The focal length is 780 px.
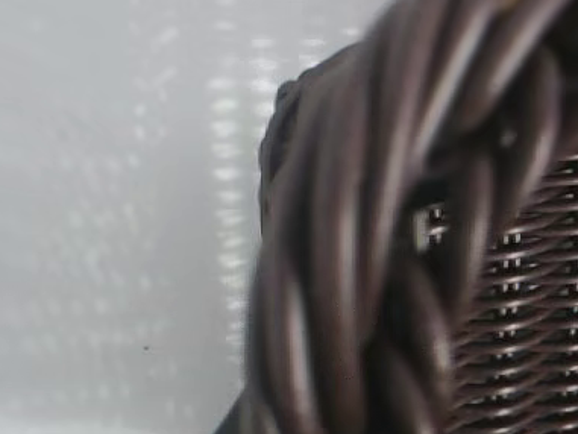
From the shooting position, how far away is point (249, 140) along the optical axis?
20.4cm

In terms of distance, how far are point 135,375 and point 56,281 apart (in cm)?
3.3

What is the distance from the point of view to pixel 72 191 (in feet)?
0.641

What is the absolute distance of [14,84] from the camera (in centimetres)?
18.6

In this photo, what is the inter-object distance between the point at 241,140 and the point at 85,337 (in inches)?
2.55

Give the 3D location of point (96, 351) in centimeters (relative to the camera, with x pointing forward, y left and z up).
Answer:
(20.6, 5.0, -3.5)

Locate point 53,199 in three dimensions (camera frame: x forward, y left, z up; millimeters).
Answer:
(195, 57, 4)

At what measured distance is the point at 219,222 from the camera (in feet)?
0.679

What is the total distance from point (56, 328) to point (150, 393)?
0.031 meters

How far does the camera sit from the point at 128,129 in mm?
195

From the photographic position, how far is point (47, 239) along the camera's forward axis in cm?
19.6

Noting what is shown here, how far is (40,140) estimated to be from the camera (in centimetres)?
19.1

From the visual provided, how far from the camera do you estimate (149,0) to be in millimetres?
190

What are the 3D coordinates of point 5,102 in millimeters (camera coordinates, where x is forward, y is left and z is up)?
(187, 65, 26)

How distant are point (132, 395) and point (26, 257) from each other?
0.047 metres

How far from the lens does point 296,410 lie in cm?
8.3

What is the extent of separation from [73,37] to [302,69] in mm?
56
